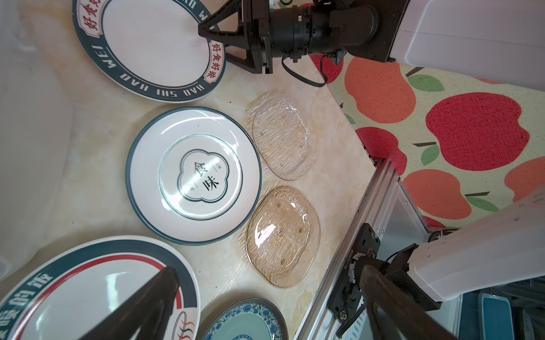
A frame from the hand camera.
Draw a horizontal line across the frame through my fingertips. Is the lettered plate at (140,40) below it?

No

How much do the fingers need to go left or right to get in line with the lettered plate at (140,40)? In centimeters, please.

Left: 17.3 centimeters

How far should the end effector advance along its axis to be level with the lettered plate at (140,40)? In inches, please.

9.9 inches

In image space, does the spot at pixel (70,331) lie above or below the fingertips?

Below

